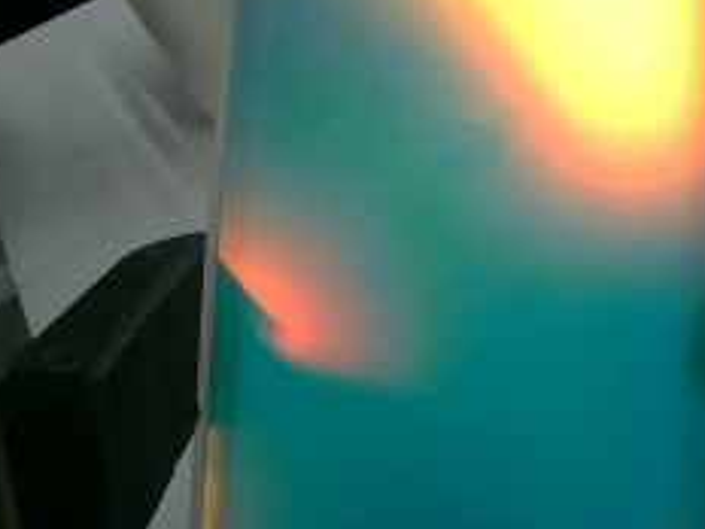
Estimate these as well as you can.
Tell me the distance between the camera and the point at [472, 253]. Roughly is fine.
The point at [472, 253] sits about 8 cm away.

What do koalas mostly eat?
Koalas mostly eat eucalyptus leaves.

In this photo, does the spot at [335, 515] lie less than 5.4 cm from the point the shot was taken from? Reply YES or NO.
NO

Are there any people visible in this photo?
No, nobody is visible.

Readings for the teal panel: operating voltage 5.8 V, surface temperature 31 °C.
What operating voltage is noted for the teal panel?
The teal panel's operating voltage is noted as 5.8 V.

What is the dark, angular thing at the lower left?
It's a black, blocky object with a sloping top, possibly part of the gripper.

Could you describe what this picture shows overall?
A smooth, blurry area of teal with glowing yellow and orange patches fills most of the view. To its left, past a thin pale edge, there is a dark blocky object in front of a greyish-white surface.

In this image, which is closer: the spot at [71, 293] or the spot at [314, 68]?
That's the spot at [314, 68].

